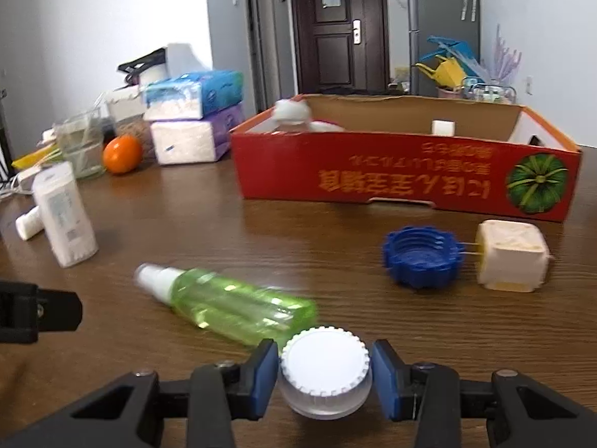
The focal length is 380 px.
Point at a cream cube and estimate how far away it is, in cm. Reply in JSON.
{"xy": [513, 256], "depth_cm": 22.0}
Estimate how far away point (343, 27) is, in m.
4.06
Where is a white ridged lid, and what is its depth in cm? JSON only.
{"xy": [324, 363], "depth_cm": 13.2}
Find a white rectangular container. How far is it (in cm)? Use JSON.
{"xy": [64, 212], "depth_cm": 27.5}
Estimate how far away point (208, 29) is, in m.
2.31
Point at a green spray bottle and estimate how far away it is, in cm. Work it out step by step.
Position in the image: (233, 307)
Endpoints: (217, 333), (231, 278)
Apparent size = sqrt((231 - 217)**2 + (333 - 278)**2) = 57 px
Real size ~ 3.3 cm
Distance from the camera = focal length * real size / apparent size = 380 * 3.3 / 57 = 22.0 cm
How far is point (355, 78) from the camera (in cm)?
440.0
